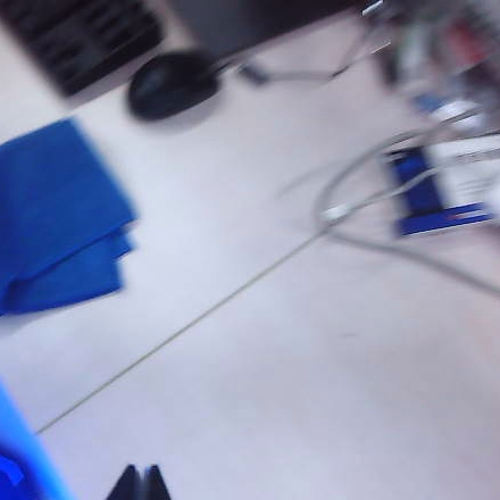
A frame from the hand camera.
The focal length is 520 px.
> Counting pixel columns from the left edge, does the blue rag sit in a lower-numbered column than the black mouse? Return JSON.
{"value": "yes"}
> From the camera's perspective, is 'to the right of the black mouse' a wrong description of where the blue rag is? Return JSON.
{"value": "yes"}
